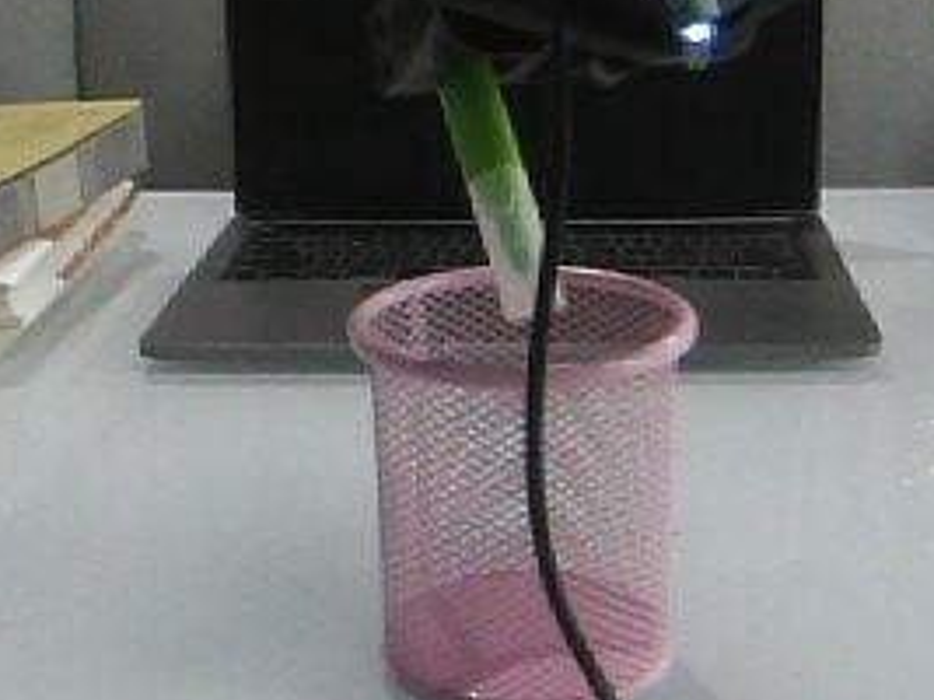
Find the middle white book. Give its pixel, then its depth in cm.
(12, 292), 70.1 cm
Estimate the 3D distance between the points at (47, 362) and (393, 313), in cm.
29.9
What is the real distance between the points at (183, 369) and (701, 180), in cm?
31.0
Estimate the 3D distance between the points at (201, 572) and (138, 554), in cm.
2.5
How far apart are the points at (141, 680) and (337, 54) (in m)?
0.487
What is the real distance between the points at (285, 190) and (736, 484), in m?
0.391
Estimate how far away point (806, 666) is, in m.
0.477
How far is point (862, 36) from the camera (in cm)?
112.6
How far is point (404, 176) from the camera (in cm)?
88.3
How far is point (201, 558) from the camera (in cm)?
54.2
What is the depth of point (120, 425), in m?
0.644
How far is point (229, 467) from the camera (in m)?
0.610
